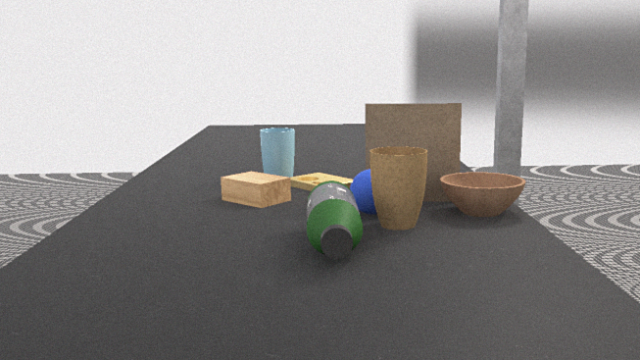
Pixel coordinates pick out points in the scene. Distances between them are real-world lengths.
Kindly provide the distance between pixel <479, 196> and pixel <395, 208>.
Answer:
Approx. 0.111 m
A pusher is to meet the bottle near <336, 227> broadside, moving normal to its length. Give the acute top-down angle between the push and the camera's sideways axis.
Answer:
Approx. 1 deg
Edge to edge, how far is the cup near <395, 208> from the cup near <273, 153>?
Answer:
Approx. 0.264 m
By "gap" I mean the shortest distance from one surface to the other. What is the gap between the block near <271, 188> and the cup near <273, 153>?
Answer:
Approx. 0.068 m
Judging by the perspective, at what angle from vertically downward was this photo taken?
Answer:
Approx. 79 deg
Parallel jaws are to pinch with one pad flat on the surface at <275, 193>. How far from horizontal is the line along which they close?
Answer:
Approx. 0 deg
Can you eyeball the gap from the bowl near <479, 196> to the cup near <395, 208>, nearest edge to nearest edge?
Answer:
Approx. 0.042 m
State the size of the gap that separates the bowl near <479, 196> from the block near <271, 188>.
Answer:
Approx. 0.208 m
